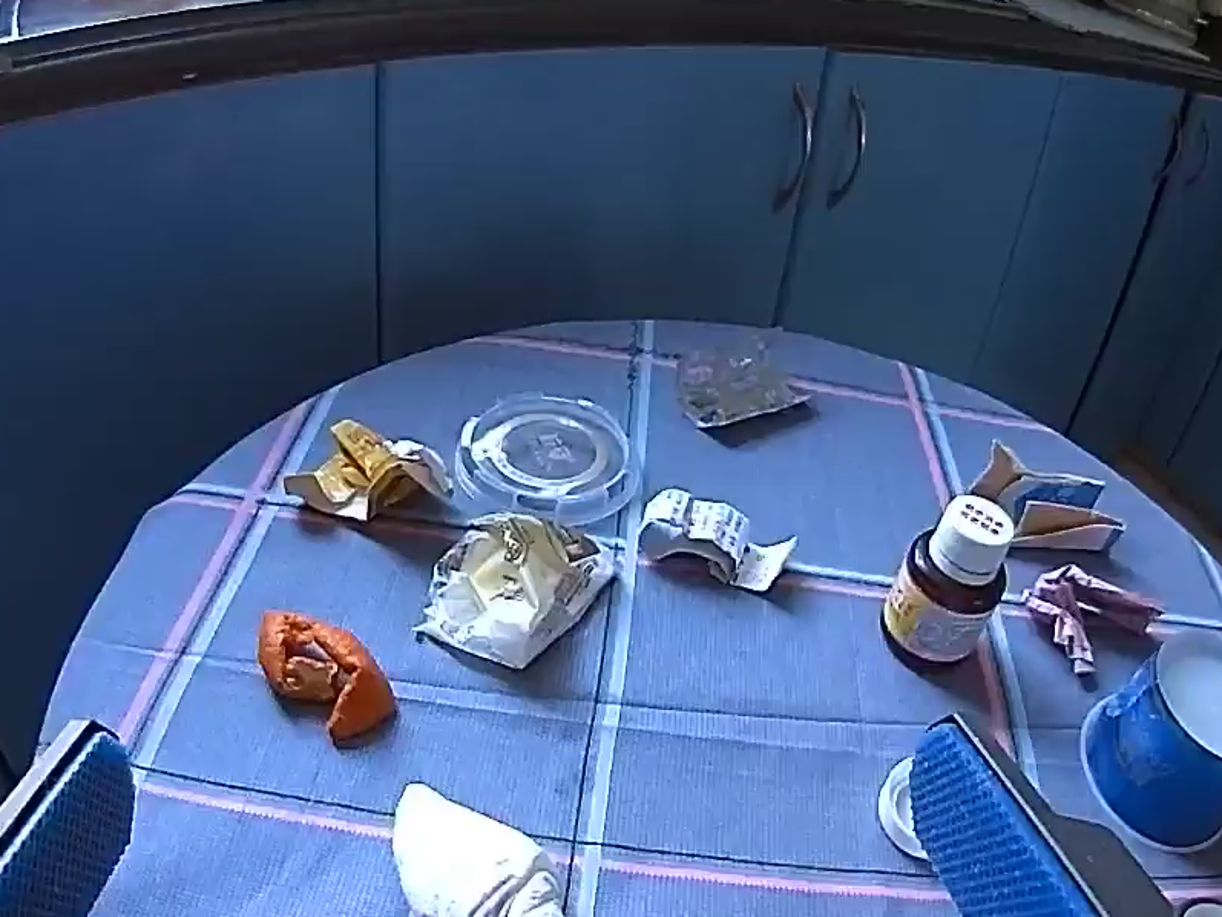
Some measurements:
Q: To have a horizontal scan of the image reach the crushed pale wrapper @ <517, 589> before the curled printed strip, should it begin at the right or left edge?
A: left
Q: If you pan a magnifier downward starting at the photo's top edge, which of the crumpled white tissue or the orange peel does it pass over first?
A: the orange peel
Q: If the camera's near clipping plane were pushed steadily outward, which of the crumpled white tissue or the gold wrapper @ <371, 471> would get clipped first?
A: the crumpled white tissue
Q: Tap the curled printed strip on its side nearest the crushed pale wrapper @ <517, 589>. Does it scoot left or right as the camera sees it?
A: right
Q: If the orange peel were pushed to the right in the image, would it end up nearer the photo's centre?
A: yes
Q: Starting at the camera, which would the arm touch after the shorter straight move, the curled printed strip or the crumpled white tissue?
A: the crumpled white tissue
